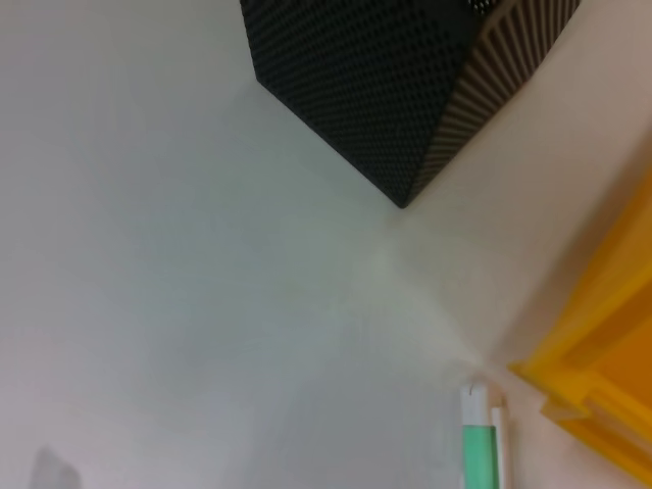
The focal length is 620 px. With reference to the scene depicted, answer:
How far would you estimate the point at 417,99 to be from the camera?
0.468 ft

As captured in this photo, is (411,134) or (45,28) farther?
(45,28)

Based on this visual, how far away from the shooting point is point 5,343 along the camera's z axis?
197 mm

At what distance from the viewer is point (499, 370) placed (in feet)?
0.648

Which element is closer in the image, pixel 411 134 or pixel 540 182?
pixel 411 134

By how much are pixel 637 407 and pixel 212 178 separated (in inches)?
5.63

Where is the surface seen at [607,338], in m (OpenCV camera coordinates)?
(0.060, 0.020, 0.133)

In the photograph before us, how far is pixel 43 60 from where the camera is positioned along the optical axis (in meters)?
0.220

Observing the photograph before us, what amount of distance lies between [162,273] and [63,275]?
3.1 centimetres

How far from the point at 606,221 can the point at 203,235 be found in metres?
0.136

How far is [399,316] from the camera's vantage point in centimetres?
20.1

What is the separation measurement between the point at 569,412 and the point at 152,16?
18.8cm

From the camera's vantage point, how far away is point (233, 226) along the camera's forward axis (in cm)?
20.7

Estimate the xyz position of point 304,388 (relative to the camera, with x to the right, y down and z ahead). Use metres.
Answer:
(-0.007, 0.045, 0.195)

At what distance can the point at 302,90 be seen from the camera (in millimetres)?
194

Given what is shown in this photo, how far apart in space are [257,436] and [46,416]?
0.065 meters

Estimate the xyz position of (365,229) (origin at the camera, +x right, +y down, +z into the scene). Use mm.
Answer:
(13, -5, 208)

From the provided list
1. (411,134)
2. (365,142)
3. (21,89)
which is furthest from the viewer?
(21,89)

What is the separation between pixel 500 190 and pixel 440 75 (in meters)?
0.093

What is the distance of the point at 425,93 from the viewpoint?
0.138m

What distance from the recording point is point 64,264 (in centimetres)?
20.3

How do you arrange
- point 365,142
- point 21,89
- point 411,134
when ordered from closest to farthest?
point 411,134
point 365,142
point 21,89

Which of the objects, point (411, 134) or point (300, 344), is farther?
point (300, 344)
